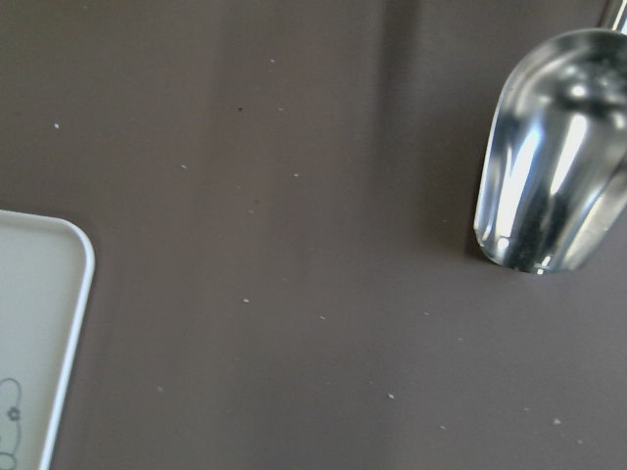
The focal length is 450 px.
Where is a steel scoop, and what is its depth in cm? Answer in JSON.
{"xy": [554, 178], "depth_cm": 27.5}
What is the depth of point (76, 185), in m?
0.348
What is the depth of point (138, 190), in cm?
34.0
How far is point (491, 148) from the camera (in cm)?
28.2
